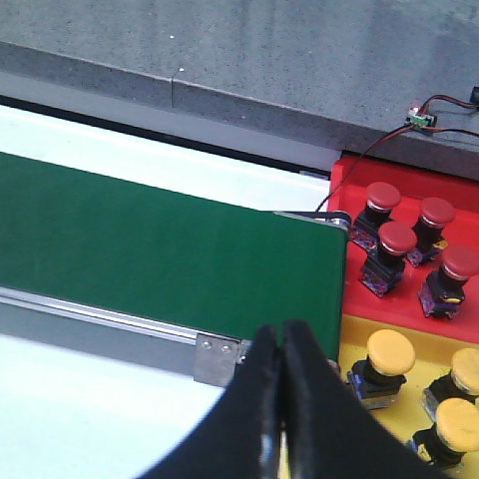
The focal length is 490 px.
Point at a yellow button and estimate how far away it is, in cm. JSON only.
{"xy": [390, 349], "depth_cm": 38.2}
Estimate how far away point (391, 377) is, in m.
0.392
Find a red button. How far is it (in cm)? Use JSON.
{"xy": [383, 195], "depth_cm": 51.6}
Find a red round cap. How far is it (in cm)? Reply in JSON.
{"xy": [398, 239], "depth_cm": 47.5}
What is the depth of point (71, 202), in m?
0.457
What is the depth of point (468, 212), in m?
0.632
